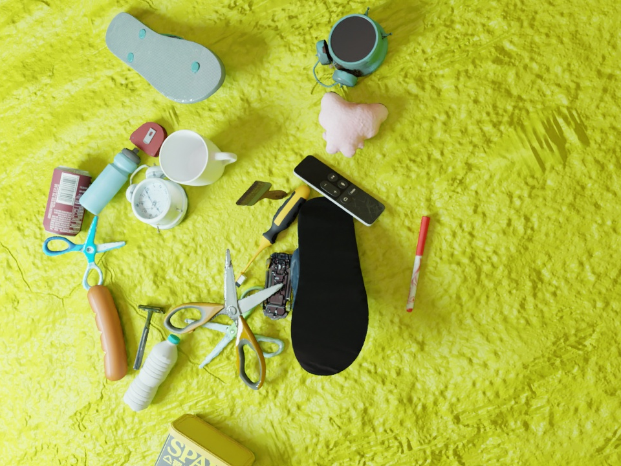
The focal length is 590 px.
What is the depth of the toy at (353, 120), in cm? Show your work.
Edges: (320, 102), (386, 118)
Physical span ~ 10.1 cm
Span in pixels = sqrt((386 - 320)**2 + (118 - 102)**2) = 68 px
Depth = focal length * physical span / span in pixels = 590 * 10.1 / 68 = 87.6 cm
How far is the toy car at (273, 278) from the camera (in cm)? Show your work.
Edges: (281, 252), (275, 319)
Physical span ~ 10.4 cm
Span in pixels = sqrt((281 - 275)**2 + (319 - 252)**2) = 67 px
Depth = focal length * physical span / span in pixels = 590 * 10.4 / 67 = 91.6 cm
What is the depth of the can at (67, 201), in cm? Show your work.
Edges: (74, 168), (60, 235)
Physical span ~ 11.7 cm
Span in pixels = sqrt((74 - 60)**2 + (235 - 168)**2) = 68 px
Depth = focal length * physical span / span in pixels = 590 * 11.7 / 68 = 101.5 cm
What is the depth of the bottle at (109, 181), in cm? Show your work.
Edges: (136, 150), (86, 209)
Physical span ~ 13.0 cm
Span in pixels = sqrt((136 - 86)**2 + (209 - 150)**2) = 77 px
Depth = focal length * physical span / span in pixels = 590 * 13.0 / 77 = 99.6 cm
